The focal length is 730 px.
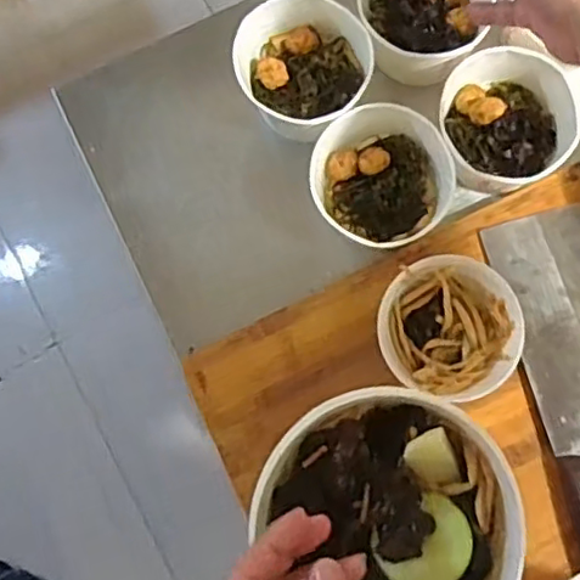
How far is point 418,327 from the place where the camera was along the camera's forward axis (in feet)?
1.966

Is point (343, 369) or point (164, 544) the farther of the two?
point (164, 544)

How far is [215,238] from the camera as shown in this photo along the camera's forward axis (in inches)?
26.47

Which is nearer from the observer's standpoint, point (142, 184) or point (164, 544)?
point (142, 184)

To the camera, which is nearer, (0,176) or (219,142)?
(219,142)

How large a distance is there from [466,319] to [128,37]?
4.440 feet

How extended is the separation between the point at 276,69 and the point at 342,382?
11.09 inches

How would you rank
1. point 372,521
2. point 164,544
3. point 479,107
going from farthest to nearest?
point 164,544 > point 479,107 > point 372,521

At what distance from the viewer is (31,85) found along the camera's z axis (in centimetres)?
167.7

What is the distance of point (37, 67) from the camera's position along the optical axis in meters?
1.673

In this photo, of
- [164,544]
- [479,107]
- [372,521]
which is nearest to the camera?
[372,521]

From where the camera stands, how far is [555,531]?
59.4cm

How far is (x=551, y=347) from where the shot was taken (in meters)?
0.613

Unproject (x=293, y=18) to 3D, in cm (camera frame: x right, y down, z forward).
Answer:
(0.3, -24.8, 65.0)

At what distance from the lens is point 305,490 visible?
50.3 cm

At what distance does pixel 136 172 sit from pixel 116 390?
2.931 feet

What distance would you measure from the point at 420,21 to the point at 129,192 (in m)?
0.305

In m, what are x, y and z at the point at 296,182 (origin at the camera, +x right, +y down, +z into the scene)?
(0.006, -0.100, 0.674)

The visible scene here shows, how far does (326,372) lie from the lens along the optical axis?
634 millimetres

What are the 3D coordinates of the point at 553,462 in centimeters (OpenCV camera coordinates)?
(21.8, 14.2, 59.8)

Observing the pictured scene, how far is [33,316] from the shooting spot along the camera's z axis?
1.531 m

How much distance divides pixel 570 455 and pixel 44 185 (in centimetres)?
126.4

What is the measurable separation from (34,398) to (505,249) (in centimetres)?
114.8
